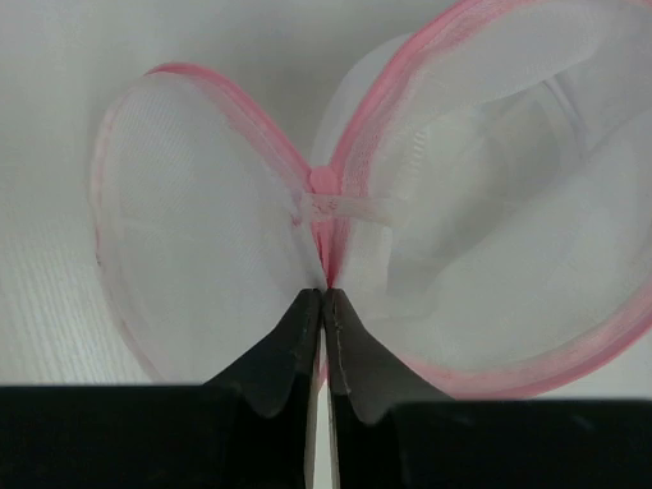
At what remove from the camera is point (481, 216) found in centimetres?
27.2

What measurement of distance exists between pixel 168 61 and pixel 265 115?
0.186ft

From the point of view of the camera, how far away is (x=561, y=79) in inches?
9.99

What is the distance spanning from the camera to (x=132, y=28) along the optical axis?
0.250 meters

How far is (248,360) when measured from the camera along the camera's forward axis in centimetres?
9.2

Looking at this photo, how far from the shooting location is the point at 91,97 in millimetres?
251

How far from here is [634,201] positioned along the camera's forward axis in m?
0.277

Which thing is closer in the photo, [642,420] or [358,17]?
[642,420]

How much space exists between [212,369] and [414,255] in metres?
0.122

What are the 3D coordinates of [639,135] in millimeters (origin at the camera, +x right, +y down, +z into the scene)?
(170, -59, 269)

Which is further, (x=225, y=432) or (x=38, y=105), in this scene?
(x=38, y=105)

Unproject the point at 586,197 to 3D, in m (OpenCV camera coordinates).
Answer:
(0.144, -0.026, 0.276)

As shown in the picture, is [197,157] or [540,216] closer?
[197,157]

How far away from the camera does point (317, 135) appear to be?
27.0cm

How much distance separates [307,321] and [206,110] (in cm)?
16.7

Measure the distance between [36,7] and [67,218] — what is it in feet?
0.348

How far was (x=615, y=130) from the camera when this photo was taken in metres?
0.269
